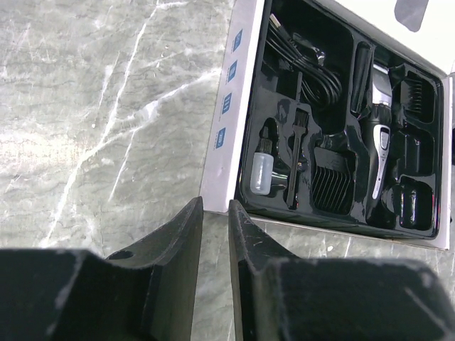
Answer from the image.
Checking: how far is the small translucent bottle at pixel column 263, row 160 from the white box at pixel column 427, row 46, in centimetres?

approximately 25.4 cm

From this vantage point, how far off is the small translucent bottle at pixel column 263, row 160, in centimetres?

approximately 21.3 cm

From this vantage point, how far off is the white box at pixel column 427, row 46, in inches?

approximately 12.1 in

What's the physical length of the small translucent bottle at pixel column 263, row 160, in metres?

approximately 0.053 m

